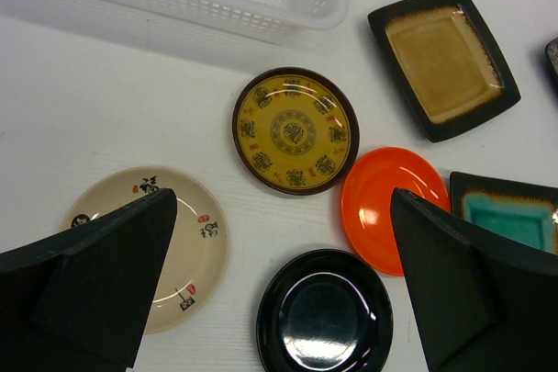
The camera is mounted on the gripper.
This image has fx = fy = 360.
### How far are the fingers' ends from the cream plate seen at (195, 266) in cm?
24cm

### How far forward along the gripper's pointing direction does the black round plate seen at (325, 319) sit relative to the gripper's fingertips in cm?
2cm

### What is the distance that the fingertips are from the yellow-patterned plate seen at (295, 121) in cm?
27cm

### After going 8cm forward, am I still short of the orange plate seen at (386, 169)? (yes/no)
yes

